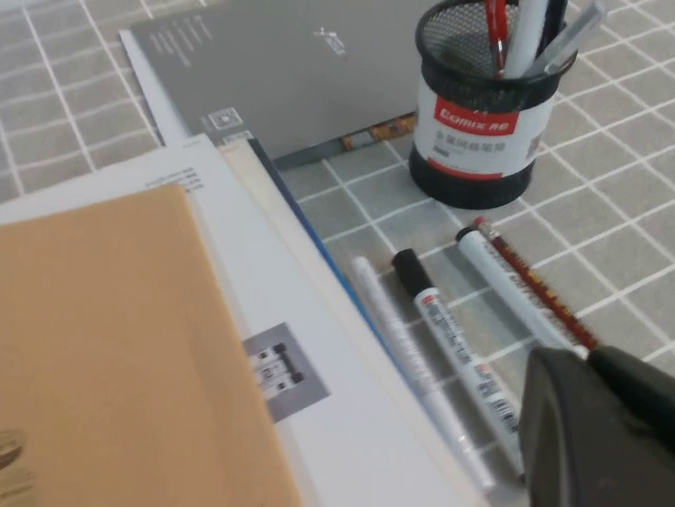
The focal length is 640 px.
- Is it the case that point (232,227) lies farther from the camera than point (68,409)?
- Yes.
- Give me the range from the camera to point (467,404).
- It's roughly 32.8 cm from the lens.
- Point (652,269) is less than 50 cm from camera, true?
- Yes.
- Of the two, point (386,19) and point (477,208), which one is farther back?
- Point (386,19), it's more distant.
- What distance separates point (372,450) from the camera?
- Maybe 26.4 cm.
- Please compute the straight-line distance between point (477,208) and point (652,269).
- About 10.8 cm, straight-line.
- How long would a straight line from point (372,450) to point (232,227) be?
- It's about 14.2 cm.
